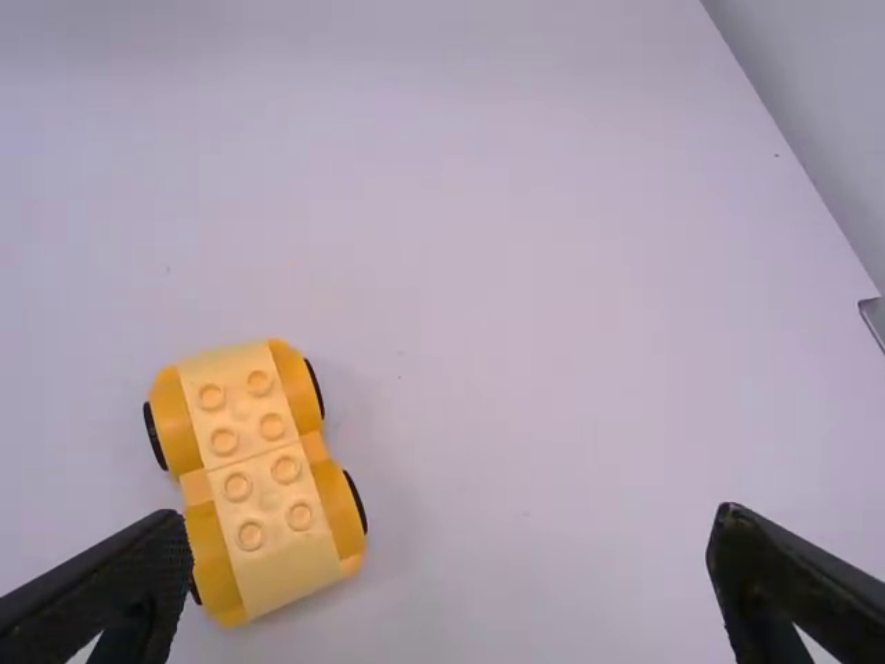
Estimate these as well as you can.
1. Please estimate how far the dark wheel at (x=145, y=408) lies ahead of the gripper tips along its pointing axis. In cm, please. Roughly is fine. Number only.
9
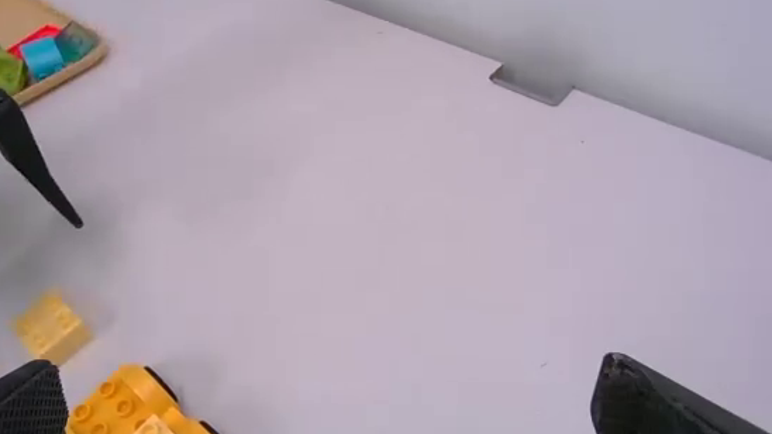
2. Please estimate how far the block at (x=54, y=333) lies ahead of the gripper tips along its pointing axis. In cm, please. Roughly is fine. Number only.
18
